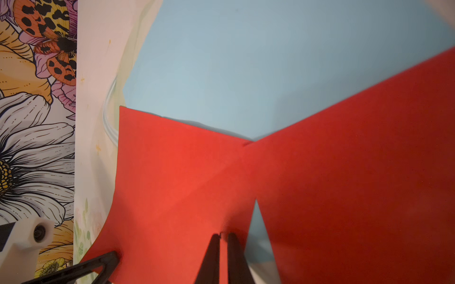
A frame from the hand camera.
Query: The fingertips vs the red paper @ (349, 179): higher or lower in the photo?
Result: lower
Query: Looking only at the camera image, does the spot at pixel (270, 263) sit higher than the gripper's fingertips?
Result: no
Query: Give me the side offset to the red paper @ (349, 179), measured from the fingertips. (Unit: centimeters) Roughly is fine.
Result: right: 5 cm
